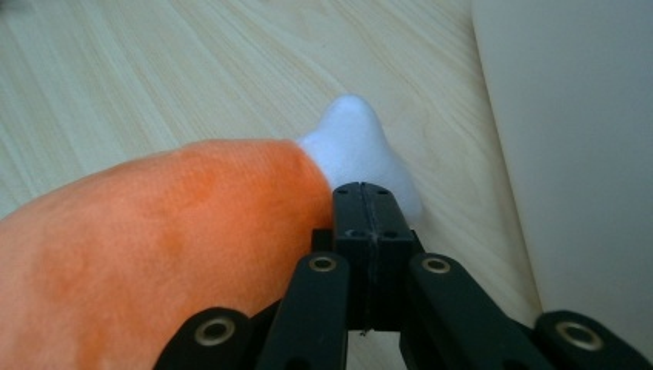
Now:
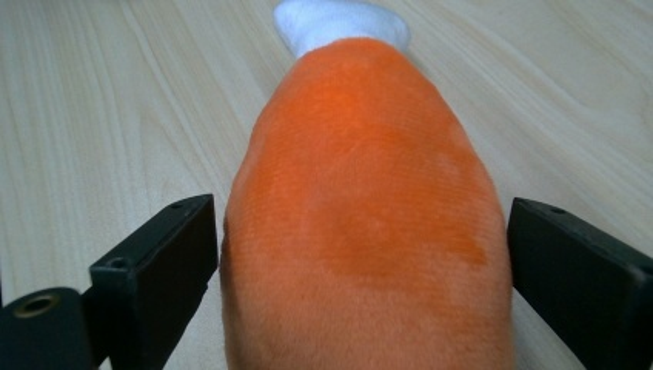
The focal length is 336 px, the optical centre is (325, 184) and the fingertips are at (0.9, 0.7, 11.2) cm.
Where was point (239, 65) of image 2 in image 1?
[81, 99]
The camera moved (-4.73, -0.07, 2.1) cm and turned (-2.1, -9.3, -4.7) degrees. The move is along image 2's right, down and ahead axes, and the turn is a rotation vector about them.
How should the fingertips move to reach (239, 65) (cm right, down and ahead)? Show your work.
Match in image 1: (81, 99)
Lens distortion: small
With the camera's turn undone = (81, 99) rotated by (2.1, 9.3, 4.7) degrees = (161, 78)
Disparity in x = 161 - 239 = -78 px
Pixels from centre = 161 - 325 = -164 px
Depth = (focal length * move right - pixels from centre * move ahead) / disparity = (336 * (-4.73) - (-164) * 2.1) / (-78) = (-1589.28 - (-344.4)) / (-78) = -1244.88 / (-78) = 16.0 cm
Right of the camera = (x - centre x) * depth / focal length = (239 - 325) * 16.0 / 336 = -4.1 cm
Down from the camera = (y - centre y) * depth / focal length = (65 - 184) * 16.0 / 336 = -5.7 cm
Offset = (right, down, depth) - fingertips = (-4.1, -5.7, 16.0) - (0.9, 0.7, 11.2) = (-5.0, -6.4, 4.8) cm
Is that point where the fingertips would close? no
